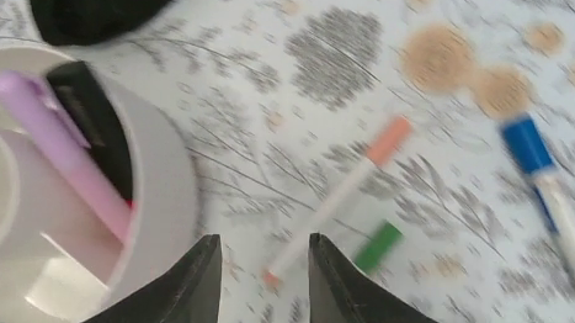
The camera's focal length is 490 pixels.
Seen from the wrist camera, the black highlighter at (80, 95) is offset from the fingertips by 8.0 cm left.
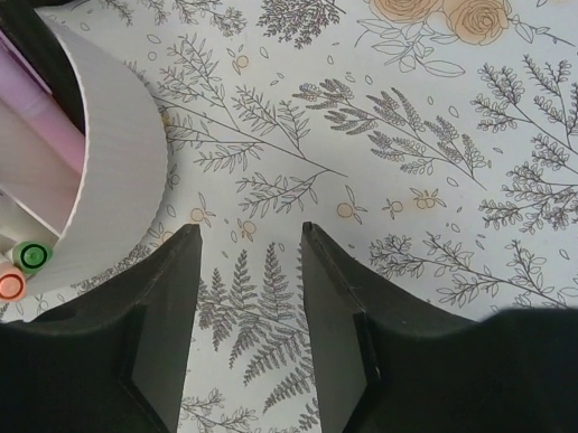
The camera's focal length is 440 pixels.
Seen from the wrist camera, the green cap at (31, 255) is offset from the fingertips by 8.2 cm left.
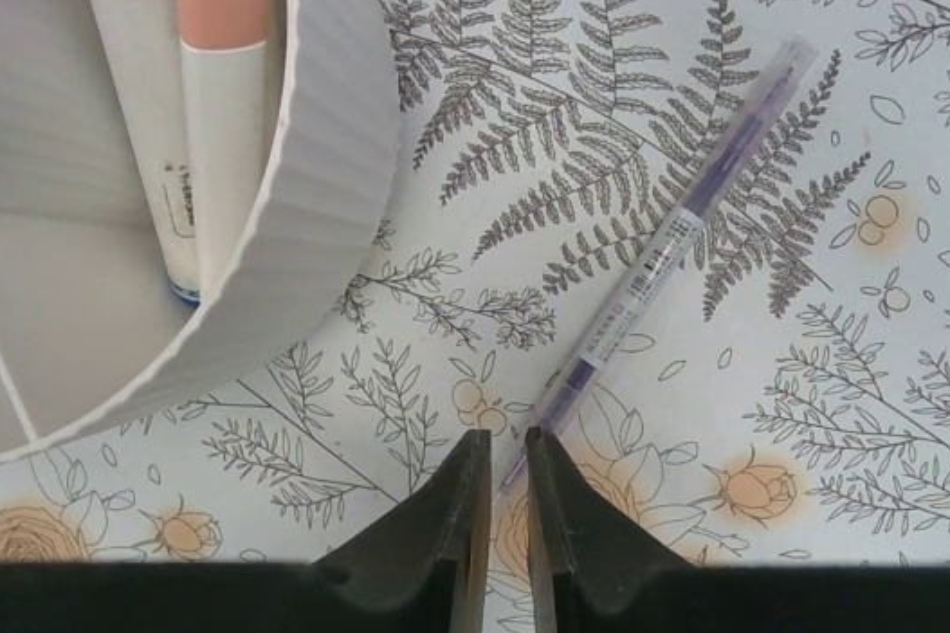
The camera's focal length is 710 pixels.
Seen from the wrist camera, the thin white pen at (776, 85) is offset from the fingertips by 7.0 cm right.
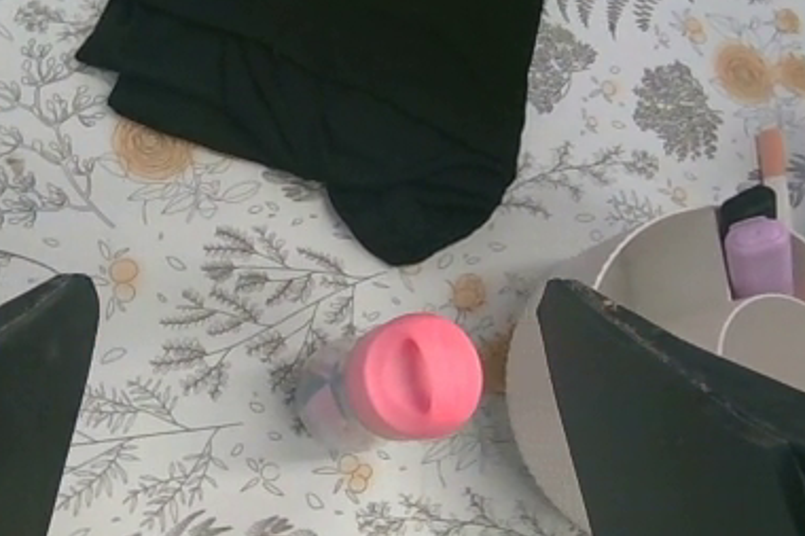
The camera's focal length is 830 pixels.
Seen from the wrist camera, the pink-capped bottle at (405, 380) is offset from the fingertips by 2.8 cm right.
